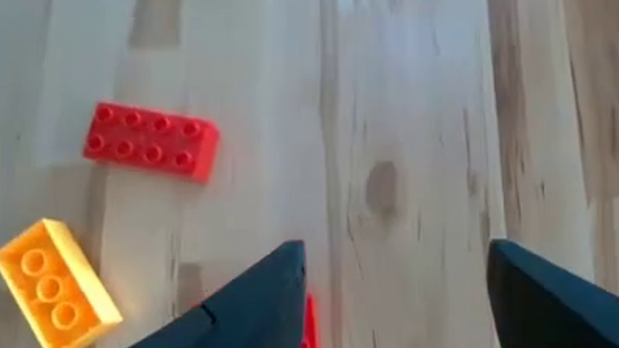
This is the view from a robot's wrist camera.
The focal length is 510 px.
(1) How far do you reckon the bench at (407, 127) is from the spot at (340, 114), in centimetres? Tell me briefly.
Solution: 3.8 cm
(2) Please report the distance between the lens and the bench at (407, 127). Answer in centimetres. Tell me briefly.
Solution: The bench at (407, 127) sits about 27.7 cm away.
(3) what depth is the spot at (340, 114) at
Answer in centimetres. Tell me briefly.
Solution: 28.3 cm, roughly.
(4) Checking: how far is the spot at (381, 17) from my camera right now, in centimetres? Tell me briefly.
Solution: That's 29.1 cm.
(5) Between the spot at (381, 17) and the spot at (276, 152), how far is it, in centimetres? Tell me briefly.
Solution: It's about 9.9 cm.
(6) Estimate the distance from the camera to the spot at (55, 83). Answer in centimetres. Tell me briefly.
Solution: The camera is 30.9 cm from the spot at (55, 83).
